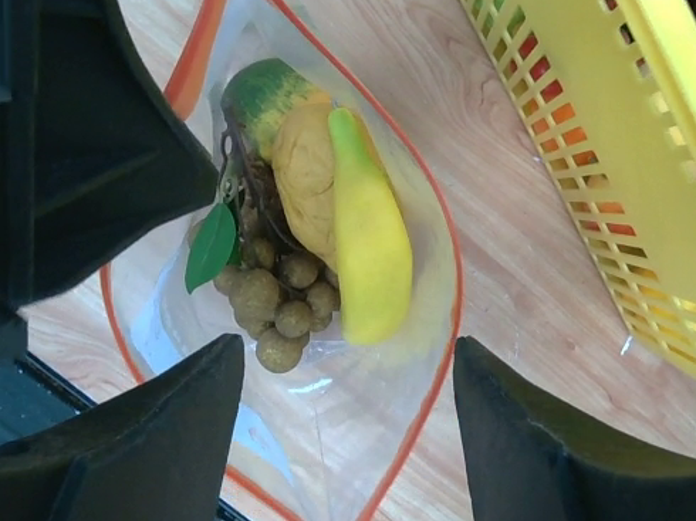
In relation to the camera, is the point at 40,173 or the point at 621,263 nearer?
the point at 40,173

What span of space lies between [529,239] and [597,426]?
34.7 centimetres

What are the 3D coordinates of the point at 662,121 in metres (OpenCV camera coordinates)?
(0.131, -0.058, 0.225)

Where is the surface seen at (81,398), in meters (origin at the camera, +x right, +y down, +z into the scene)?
(-0.199, 0.103, 0.415)

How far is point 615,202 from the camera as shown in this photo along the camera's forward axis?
0.316 meters

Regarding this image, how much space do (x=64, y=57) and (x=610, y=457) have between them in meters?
0.121

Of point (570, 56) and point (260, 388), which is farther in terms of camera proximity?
point (260, 388)

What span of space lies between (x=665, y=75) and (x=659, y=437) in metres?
0.340

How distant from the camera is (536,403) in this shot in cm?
9.5

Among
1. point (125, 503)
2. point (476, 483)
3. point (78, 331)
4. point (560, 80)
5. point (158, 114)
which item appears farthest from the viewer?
point (78, 331)

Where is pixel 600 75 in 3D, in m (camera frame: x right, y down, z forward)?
(0.119, -0.087, 0.256)

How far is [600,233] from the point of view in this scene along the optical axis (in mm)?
361

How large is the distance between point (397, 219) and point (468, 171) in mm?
186

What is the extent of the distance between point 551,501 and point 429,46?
392mm

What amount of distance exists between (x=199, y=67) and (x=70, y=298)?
31.1cm

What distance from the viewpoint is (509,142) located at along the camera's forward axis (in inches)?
16.26

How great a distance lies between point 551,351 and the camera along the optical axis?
0.418 meters

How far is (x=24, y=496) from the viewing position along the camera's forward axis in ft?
0.186

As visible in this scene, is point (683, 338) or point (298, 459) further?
point (298, 459)

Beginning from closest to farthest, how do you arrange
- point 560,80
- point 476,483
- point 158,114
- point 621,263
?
point 476,483, point 158,114, point 560,80, point 621,263

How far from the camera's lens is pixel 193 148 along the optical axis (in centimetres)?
16.1

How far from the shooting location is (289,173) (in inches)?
10.49

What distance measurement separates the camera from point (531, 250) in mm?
416
